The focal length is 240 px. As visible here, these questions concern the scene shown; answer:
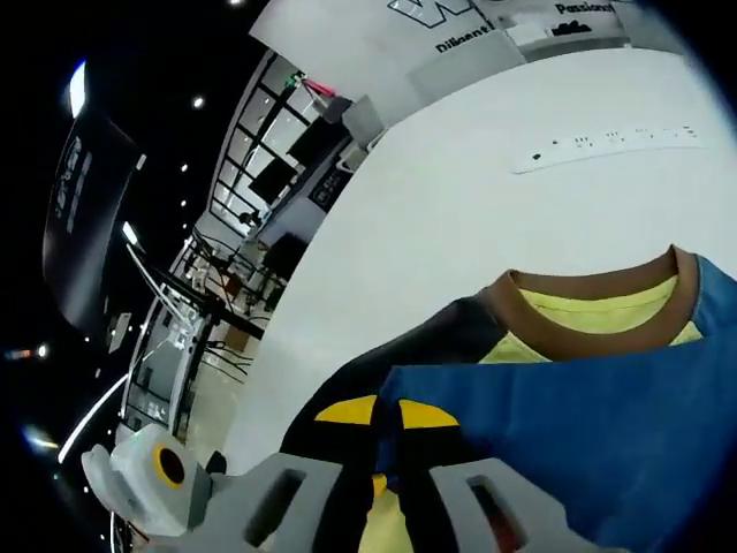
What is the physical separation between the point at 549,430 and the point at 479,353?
0.214 ft

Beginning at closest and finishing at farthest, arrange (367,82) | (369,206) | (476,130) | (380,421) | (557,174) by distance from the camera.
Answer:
(380,421) → (557,174) → (476,130) → (369,206) → (367,82)

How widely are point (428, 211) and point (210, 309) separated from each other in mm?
581

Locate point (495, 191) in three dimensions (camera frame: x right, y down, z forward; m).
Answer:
(0.115, -0.097, 0.213)

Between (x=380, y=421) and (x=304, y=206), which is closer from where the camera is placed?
(x=380, y=421)

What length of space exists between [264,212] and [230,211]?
3462 mm

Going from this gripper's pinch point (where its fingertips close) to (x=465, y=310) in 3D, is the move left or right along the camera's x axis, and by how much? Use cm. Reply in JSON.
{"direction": "right", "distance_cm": 4.3}

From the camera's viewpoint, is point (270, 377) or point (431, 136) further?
point (431, 136)

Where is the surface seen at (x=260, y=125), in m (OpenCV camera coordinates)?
(-1.941, -2.602, 2.871)

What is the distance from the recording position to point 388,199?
0.378 m

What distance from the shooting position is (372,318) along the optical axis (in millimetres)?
240

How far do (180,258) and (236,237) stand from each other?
1.585 meters

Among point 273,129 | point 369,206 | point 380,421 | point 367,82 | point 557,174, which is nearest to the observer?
point 380,421

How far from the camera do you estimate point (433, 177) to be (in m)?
0.319

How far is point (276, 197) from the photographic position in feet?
7.693

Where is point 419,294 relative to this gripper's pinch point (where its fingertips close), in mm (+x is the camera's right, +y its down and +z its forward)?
(21, -50, 85)

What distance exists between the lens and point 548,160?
18.0 cm

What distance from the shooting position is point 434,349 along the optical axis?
154mm

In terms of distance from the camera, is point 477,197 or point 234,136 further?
point 234,136

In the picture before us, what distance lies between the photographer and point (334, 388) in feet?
0.550

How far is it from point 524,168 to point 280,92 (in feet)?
12.167

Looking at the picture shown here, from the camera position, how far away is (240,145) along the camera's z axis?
10.705 ft

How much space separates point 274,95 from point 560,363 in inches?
155.17

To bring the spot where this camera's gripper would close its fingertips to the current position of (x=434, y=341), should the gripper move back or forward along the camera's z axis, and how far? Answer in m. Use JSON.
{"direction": "forward", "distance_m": 0.028}

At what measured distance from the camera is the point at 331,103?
1750mm

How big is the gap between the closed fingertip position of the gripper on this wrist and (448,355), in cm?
3.8

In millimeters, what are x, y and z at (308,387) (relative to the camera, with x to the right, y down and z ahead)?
(-84, 112, 249)
